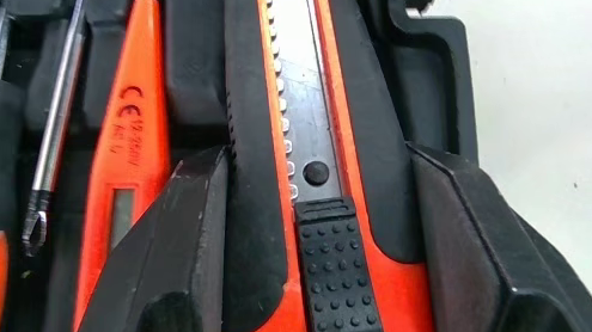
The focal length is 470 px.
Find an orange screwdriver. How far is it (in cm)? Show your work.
Pixel: (122, 148)
Opposite edges: (100, 135), (169, 153)
Size in the image = √((169 - 100)² + (153 - 135)²) = 71 px
Real size ≈ 1.5 cm
Distance = focal length × real size / size in the image = 470 × 1.5 / 71 = 9.9 cm
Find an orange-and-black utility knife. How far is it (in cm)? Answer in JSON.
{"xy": [286, 77], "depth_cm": 10.8}
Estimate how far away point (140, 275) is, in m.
0.06
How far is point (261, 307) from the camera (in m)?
0.09
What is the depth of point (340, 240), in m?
0.09
